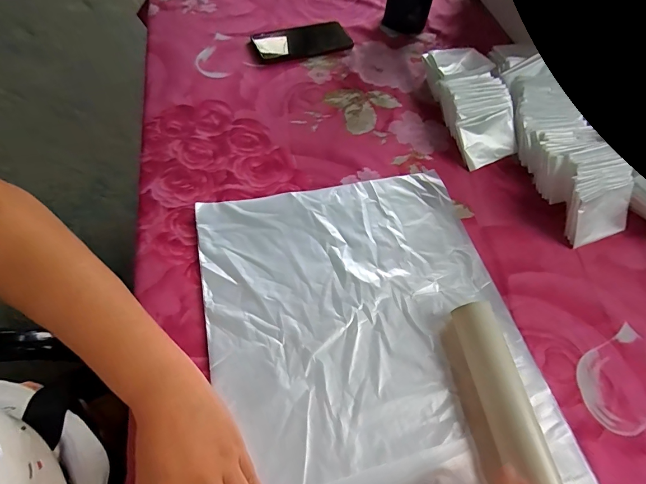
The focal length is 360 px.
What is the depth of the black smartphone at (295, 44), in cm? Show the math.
Edges: (255, 50), (348, 34)
Real size across the line of sight ~ 16.0 cm
Apparent size = sqrt((348 - 255)**2 + (50 - 34)**2) = 94 px
Distance from the camera = focal length * real size / apparent size = 360 * 16.0 / 94 = 61.3 cm
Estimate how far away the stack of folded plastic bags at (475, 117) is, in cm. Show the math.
Edges: (450, 48), (499, 160)
Real size across the line of sight ~ 17.6 cm
Apparent size = sqrt((499 - 450)**2 + (160 - 48)**2) = 122 px
Distance from the camera = focal length * real size / apparent size = 360 * 17.6 / 122 = 51.9 cm
